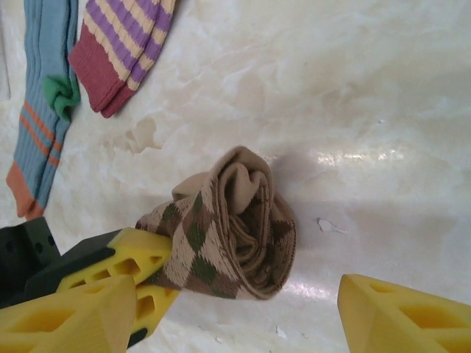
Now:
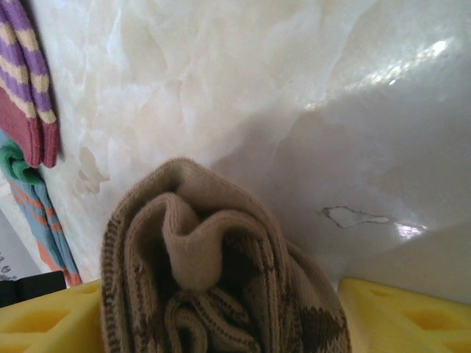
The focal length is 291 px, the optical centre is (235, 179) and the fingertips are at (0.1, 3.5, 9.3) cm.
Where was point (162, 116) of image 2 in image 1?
[240, 132]
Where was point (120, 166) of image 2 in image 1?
[179, 144]
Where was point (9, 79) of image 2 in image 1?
[121, 48]
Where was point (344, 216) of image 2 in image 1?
[326, 225]
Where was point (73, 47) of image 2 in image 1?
[195, 61]
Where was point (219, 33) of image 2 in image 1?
[306, 114]
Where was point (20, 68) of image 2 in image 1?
[140, 49]
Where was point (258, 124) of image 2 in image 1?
[303, 164]
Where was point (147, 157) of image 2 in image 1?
[210, 149]
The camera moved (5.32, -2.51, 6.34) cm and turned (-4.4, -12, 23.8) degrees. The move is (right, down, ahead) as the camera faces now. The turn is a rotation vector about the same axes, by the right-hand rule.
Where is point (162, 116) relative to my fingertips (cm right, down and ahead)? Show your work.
Match in image 1: (240, 132)
Lens distortion: small
With the camera's turn undone = (240, 132) rotated by (4.4, 12, -23.8) degrees = (276, 97)
Disparity in x = 276 - 162 = 114 px
Pixels from centre = 276 - 235 = 41 px
Depth = (focal length × move right - pixels from centre × move ahead) / disparity = (291 × 5.32 - 41 × 6.34) / 114 = (1548.12 - 259.94) / 114 = 1288.18 / 114 = 11.3 cm
Right of the camera = (x - centre x) × depth / focal length = (162 - 235) × 11.3 / 291 = -2.8 cm
Down from the camera = (y - centre y) × depth / focal length = (116 - 179) × 11.3 / 291 = -2.4 cm
Offset = (right, down, depth) - fingertips = (-2.8, -2.4, 11.3) - (0.1, 3.5, 9.3) = (-2.9, -5.9, 2.0) cm
Between the fingers? no
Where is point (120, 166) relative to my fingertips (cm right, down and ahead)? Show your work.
Match in image 1: (179, 144)
Lens distortion: small
With the camera's turn undone = (179, 144) rotated by (4.4, 12, -23.8) degrees = (225, 136)
Disparity in x = 225 - 120 = 105 px
Pixels from centre = 225 - 235 = -10 px
Depth = (focal length × move right - pixels from centre × move ahead) / disparity = (291 × 5.32 - (-10) × 6.34) / 105 = (1548.12 - (-63.4)) / 105 = 1611.52 / 105 = 15.3 cm
Right of the camera = (x - centre x) × depth / focal length = (120 - 235) × 15.3 / 291 = -6.0 cm
Down from the camera = (y - centre y) × depth / focal length = (166 - 179) × 15.3 / 291 = -0.7 cm
Offset = (right, down, depth) - fingertips = (-6.0, -0.7, 15.3) - (0.1, 3.5, 9.3) = (-6.1, -4.2, 6.0) cm
Between the fingers? no
